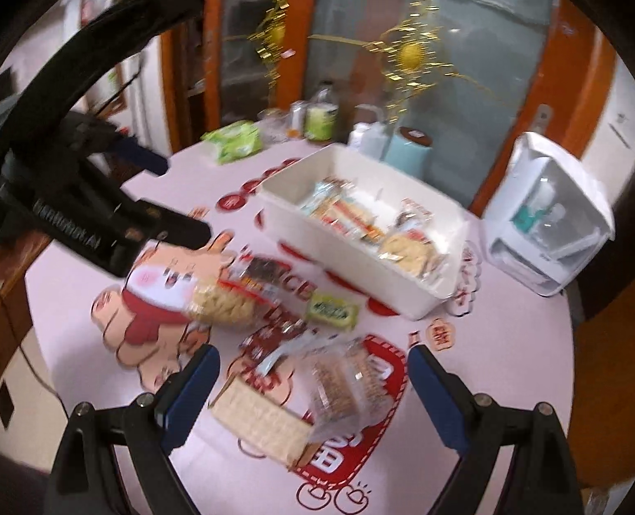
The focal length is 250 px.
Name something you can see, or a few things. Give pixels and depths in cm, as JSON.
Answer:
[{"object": "blue canister", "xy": [408, 151], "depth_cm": 51.6}, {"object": "dark red packet", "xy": [271, 339], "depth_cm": 28.9}, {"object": "small green packet", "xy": [333, 310], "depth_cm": 32.5}, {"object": "white bin", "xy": [353, 256], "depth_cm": 33.1}, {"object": "pink cartoon cloth", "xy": [498, 364], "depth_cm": 31.4}, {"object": "green tissue pack", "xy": [234, 140], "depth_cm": 56.6}]

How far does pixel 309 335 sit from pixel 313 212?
0.198 metres

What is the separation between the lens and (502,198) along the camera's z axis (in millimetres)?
426

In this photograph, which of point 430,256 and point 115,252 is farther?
point 430,256

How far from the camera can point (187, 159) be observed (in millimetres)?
566

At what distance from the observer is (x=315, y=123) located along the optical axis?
24.16 inches

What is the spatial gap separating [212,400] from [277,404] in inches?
3.08

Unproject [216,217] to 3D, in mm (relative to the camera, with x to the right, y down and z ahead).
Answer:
(-184, -74, 432)

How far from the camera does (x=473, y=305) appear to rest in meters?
0.385

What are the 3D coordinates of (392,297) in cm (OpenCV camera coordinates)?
(10.5, 5.5, 33.8)

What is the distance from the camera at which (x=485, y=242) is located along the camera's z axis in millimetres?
469

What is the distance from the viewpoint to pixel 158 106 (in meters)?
1.044

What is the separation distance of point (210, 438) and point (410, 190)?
1.716 ft

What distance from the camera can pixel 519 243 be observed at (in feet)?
1.257

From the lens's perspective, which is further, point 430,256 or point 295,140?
point 295,140

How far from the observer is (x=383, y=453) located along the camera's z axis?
223mm

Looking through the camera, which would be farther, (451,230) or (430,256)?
(451,230)

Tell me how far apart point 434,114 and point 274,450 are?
2.450 ft
